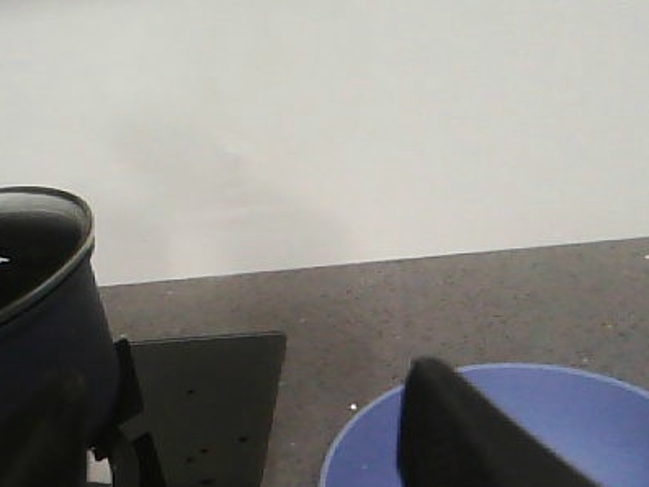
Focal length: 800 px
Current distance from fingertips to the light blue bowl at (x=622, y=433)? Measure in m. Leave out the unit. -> 0.273
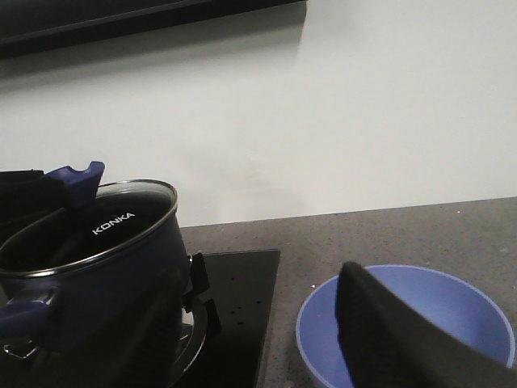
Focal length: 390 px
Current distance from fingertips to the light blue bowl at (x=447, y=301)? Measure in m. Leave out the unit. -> 0.274
